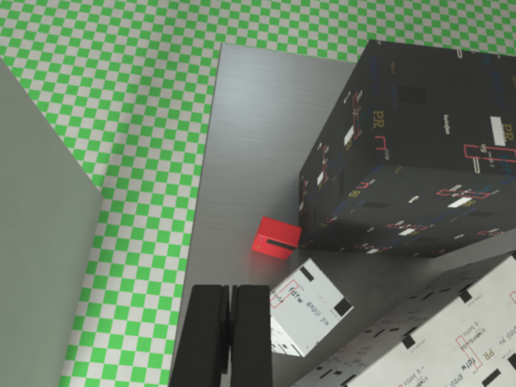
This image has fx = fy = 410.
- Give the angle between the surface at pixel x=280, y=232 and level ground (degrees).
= 0
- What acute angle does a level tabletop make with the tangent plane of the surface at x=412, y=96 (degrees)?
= 0
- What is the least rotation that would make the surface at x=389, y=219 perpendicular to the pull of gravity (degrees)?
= 90
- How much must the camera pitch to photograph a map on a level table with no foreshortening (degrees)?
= 21
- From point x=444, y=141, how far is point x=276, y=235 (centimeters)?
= 16.5
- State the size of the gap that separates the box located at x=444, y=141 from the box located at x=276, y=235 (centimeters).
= 0.8
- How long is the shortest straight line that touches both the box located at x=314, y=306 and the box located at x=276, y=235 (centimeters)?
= 2.5
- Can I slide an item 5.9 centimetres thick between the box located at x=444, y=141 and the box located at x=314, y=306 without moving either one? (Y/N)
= N
